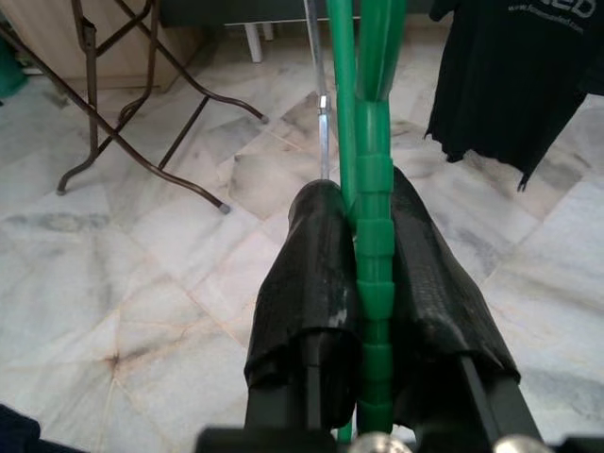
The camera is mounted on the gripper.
**Question:** Tell me the distance from the viewpoint to the spot at pixel (x=477, y=166). Answer in inches.
**Answer:** It's 44.5 inches away.

**Question:** Between the spot at pixel (x=518, y=131) and the spot at pixel (x=195, y=211), how much farther out is the latter in inches?
**Answer:** Around 10.6 inches, I think.

**Question:** What is the distance between the camera and the spot at pixel (x=229, y=186) in inches?
**Answer:** Looks like 47.6 inches.

